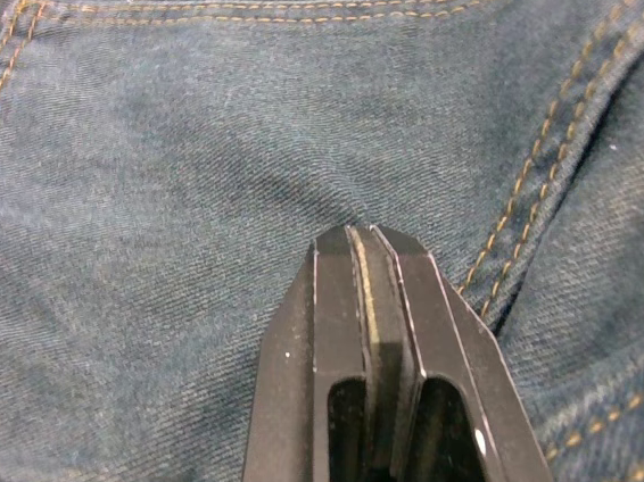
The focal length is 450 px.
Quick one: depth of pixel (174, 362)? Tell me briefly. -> About 0.087 m.
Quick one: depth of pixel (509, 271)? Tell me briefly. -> About 0.083 m.
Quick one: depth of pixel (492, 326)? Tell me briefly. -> About 0.080 m.
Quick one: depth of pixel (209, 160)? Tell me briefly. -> About 0.108 m.
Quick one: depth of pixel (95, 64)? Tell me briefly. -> About 0.131 m.
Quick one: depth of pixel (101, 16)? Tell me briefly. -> About 0.140 m.
